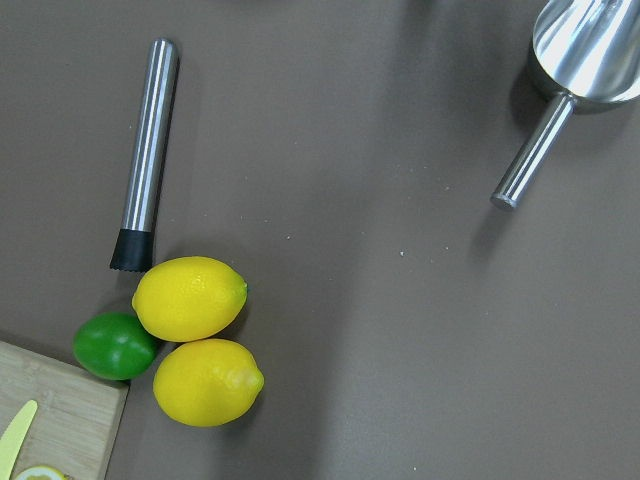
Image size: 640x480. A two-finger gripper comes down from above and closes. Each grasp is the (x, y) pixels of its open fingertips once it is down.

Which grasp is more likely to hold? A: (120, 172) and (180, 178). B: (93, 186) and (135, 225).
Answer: A

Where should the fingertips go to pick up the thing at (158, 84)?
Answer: [[128, 155], [177, 159]]

